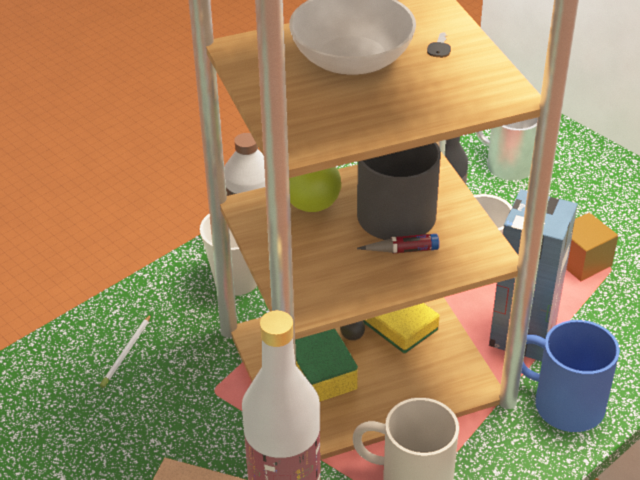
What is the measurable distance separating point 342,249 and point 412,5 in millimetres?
270

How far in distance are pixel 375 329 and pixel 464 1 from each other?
86.51 inches

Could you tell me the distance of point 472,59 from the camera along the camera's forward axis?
46.12 inches

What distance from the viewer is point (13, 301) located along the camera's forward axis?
2.568m

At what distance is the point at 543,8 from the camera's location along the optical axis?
175.1 centimetres

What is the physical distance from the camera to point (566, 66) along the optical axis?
42.17 inches

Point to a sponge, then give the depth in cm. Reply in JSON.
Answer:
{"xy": [326, 364], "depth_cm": 137.8}

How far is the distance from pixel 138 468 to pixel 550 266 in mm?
520

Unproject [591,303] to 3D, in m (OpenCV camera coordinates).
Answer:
(0.349, 0.082, 1.518)

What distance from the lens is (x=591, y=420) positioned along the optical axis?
1.355 metres

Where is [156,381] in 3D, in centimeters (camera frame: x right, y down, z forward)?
(-19.8, 17.1, 142.8)

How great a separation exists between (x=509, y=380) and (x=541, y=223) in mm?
239

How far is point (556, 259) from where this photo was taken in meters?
1.331

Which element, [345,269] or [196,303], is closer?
[345,269]

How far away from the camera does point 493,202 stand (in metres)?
1.560

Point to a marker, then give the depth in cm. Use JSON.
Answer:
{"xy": [405, 244], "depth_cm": 125.9}

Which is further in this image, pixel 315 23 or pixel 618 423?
pixel 618 423

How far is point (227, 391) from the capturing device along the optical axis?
1.415 metres

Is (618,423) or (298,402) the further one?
(618,423)
